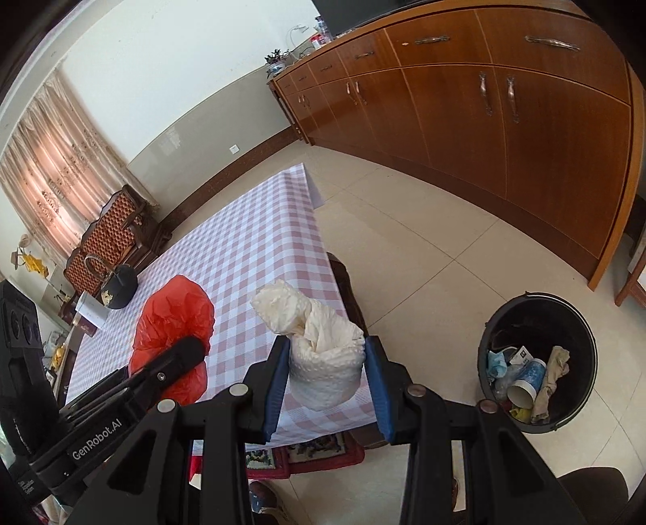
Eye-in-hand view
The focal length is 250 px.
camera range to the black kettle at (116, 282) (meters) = 0.50
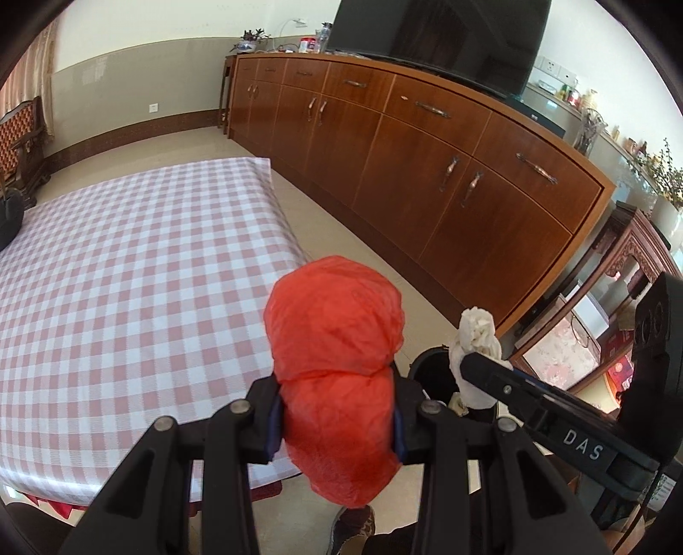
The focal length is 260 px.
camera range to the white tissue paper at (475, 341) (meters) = 0.13
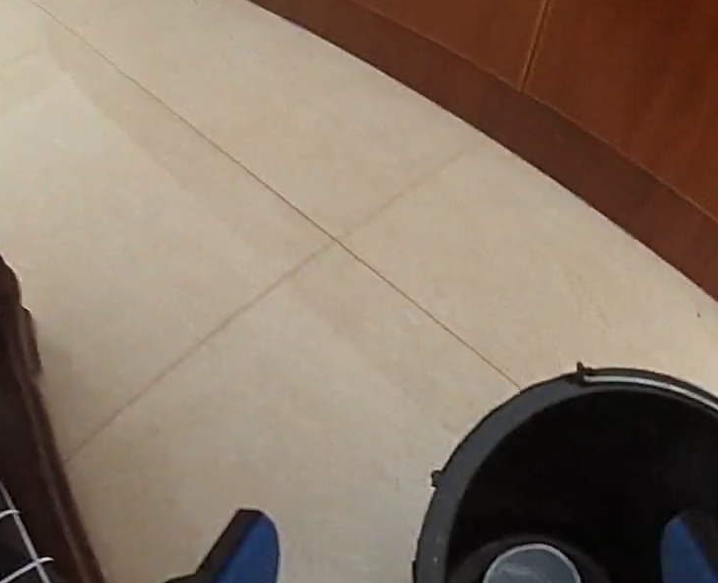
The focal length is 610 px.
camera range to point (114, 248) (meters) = 0.68
